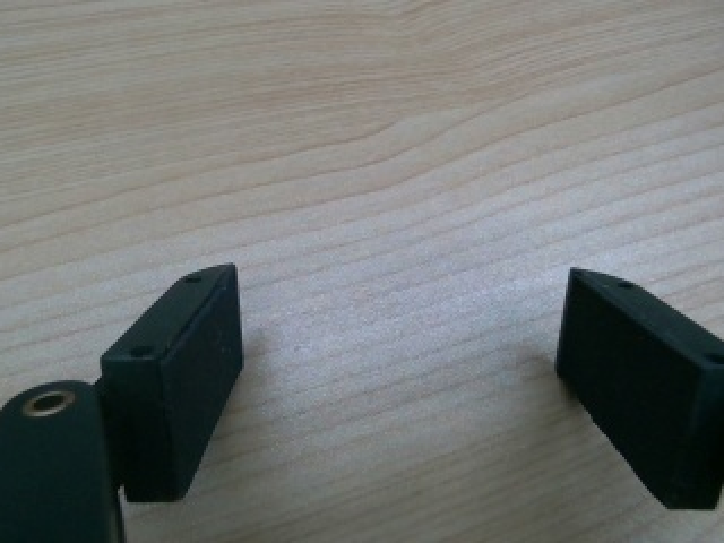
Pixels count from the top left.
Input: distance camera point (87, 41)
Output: Point (87, 41) sits about 6.1 inches away.
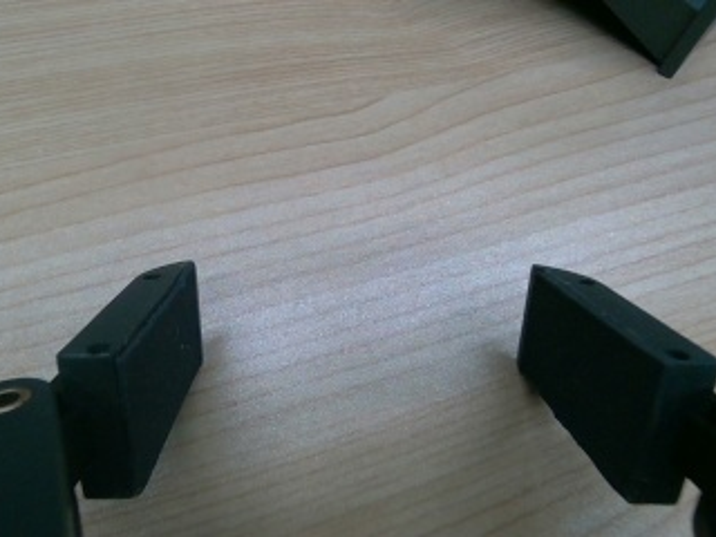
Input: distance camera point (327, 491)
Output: Point (327, 491) sits about 3.7 inches away.
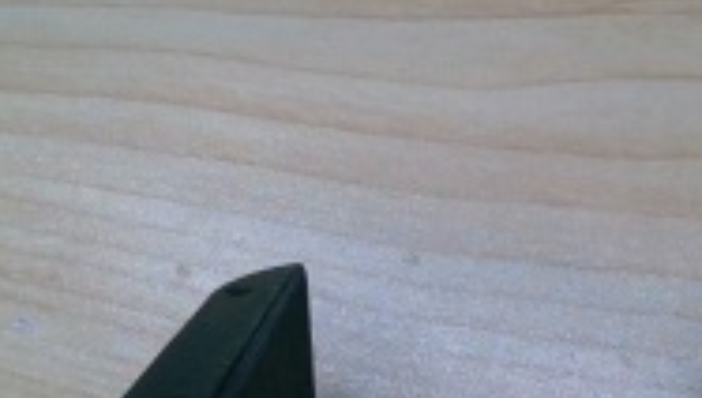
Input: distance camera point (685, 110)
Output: Point (685, 110) sits about 5.1 inches away.
